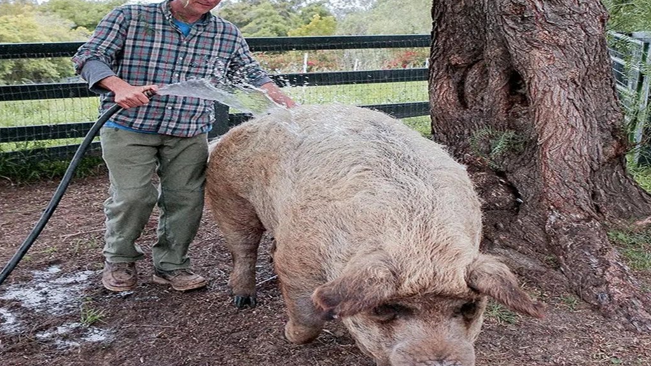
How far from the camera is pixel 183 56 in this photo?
415cm

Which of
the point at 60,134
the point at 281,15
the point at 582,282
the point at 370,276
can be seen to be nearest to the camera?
the point at 370,276

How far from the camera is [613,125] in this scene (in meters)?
4.71

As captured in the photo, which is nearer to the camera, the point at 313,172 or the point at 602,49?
the point at 313,172

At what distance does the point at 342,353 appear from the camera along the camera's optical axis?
3720 mm

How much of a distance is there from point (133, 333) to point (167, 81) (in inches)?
61.2

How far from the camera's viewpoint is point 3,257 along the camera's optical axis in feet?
17.0

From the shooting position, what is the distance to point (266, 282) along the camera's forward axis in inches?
187

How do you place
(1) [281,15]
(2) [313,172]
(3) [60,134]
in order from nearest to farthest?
(2) [313,172] → (3) [60,134] → (1) [281,15]

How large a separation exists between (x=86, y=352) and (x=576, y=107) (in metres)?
3.34

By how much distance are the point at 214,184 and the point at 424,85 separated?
614 cm

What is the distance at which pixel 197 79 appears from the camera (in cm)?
421

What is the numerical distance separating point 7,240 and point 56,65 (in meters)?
3.19

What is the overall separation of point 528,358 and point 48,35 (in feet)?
32.2

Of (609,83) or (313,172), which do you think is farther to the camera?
(609,83)

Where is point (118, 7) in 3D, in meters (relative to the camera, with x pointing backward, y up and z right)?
(-4.04, 1.08, -1.27)

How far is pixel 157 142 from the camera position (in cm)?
424

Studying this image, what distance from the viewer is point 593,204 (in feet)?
14.5

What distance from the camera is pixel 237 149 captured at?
4.16 meters

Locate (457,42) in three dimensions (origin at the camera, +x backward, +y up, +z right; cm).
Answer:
(-481, 100, 94)

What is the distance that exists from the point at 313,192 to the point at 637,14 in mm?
4260

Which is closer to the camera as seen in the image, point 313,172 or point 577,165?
point 313,172

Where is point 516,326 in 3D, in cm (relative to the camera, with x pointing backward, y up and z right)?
(-391, -83, 110)
